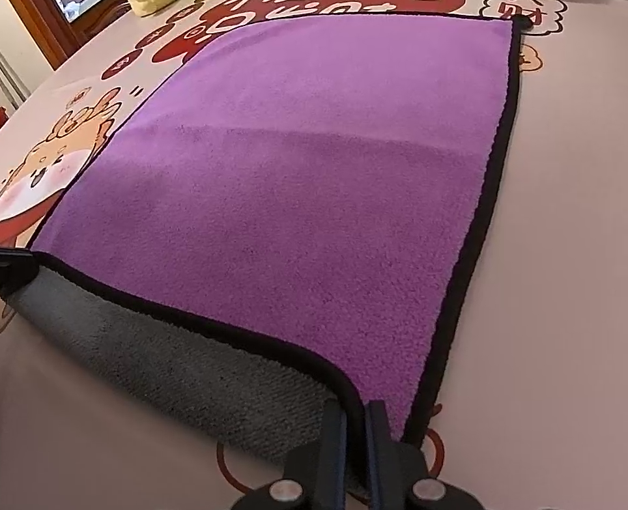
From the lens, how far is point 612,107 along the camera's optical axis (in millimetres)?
192

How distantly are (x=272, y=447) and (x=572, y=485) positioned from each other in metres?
0.108

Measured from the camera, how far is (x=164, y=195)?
22.9 centimetres

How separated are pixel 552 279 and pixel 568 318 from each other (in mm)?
19

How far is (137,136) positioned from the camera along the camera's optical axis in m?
0.283

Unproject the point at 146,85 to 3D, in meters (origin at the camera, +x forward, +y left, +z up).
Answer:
(0.355, 0.171, 0.176)

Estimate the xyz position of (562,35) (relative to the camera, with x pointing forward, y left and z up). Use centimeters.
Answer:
(25.2, -20.0, 19.6)

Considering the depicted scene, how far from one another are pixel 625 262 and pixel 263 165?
0.624 feet

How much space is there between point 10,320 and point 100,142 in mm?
171

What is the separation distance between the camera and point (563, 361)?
0.124 metres

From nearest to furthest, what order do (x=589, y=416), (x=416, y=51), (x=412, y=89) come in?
(x=589, y=416), (x=412, y=89), (x=416, y=51)

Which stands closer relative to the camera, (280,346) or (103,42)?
(280,346)

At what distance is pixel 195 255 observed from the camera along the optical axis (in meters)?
0.194

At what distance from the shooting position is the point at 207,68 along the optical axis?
0.318 m

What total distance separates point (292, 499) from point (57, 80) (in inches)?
29.00

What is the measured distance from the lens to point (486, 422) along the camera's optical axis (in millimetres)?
121

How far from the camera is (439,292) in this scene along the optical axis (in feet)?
0.492

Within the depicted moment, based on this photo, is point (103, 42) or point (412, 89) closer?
point (412, 89)

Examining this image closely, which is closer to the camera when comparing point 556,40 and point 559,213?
point 559,213

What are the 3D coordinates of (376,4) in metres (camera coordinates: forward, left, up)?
(0.337, -0.054, 0.251)

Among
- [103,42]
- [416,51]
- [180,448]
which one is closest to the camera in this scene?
[180,448]

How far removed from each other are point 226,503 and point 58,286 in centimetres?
16.0

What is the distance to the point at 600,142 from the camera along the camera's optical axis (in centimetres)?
17.8
